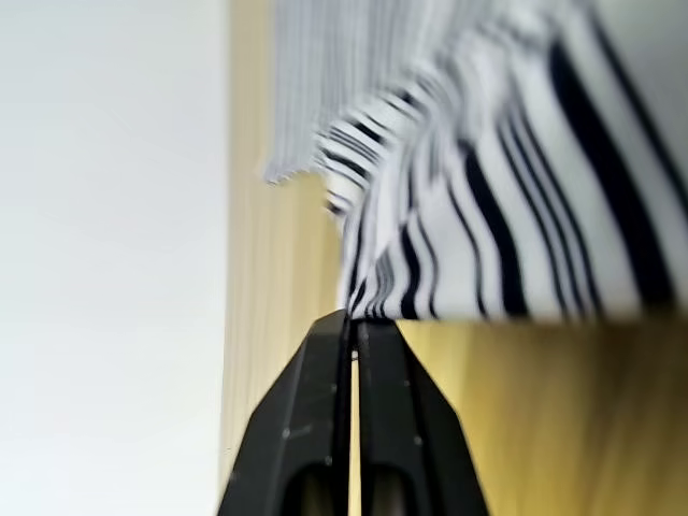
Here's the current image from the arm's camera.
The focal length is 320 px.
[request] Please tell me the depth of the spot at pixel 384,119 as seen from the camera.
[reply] I'd estimate 16.2 cm.
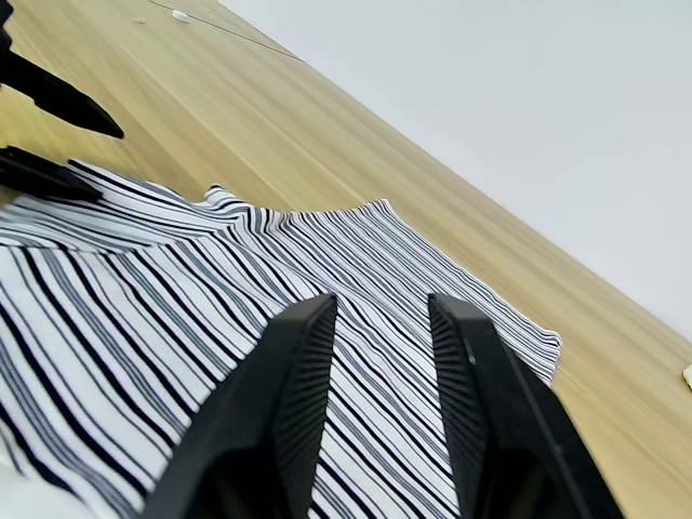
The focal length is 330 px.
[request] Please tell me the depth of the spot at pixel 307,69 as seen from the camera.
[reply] I'd estimate 75.7 cm.
